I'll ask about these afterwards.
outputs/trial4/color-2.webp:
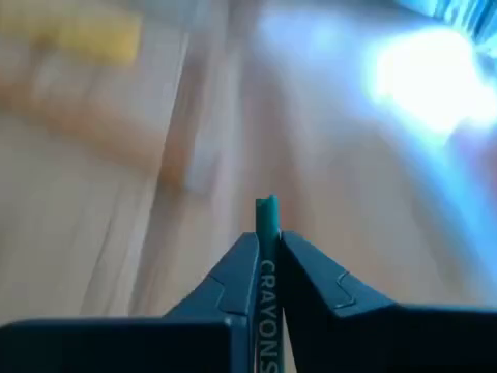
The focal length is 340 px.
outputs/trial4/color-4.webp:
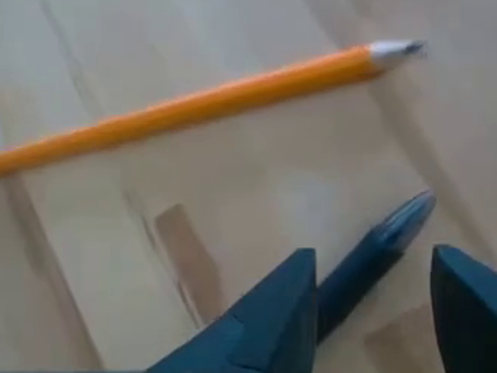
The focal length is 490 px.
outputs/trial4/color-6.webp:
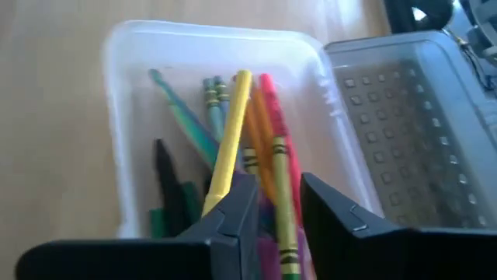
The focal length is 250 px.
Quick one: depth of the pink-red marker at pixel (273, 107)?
The camera is 17.3 cm from the pink-red marker at pixel (273, 107).

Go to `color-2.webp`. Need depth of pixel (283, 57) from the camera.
About 34.5 cm.

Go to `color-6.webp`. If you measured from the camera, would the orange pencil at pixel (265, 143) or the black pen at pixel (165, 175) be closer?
That's the black pen.

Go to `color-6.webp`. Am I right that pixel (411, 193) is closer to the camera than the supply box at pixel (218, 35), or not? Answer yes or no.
no

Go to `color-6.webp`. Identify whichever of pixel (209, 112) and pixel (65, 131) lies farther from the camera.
Probably pixel (209, 112).

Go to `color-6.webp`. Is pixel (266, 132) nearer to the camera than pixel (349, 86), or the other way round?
Pixel (266, 132).

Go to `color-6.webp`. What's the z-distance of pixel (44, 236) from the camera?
Approximately 11.4 cm.

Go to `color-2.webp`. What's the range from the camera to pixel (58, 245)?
Roughly 15.1 cm from the viewpoint.

